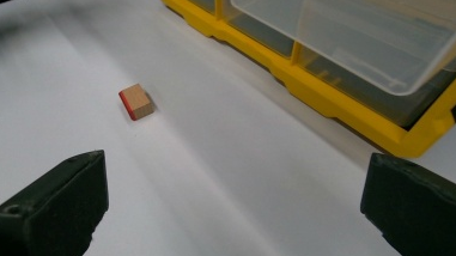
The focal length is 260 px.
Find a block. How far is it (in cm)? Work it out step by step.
Location: (137, 102)
Edges: (125, 107), (148, 95)
Span in the image = sqrt((148 - 125)**2 + (107 - 95)**2) = 26 px
True span ~ 2.7 cm
Depth = focal length * true span / span in the image = 260 * 2.7 / 26 = 27.0 cm
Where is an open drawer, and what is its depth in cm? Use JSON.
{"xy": [344, 36], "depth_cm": 20.1}
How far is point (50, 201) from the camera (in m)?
0.060
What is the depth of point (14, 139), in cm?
26.8
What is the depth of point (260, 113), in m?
0.268
